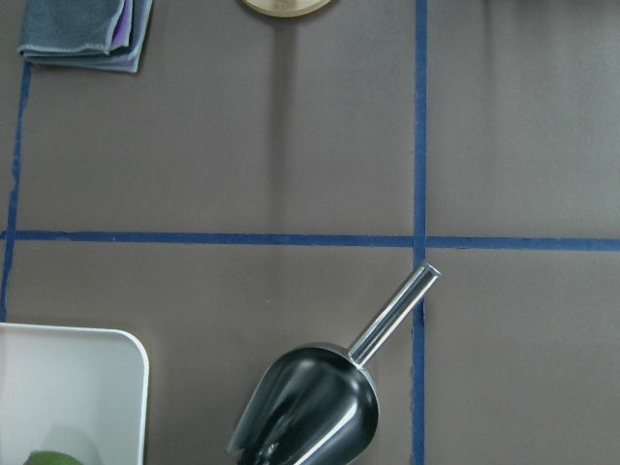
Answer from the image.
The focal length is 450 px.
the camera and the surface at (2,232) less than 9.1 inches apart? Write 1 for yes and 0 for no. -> 0
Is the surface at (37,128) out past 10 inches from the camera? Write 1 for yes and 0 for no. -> 1
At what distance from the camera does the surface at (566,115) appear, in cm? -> roughly 38.6 centimetres
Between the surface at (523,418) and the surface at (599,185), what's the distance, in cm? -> roughly 20.5 centimetres
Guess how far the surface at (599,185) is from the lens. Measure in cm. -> roughly 37.7 centimetres
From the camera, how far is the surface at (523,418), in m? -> roughly 0.368 metres
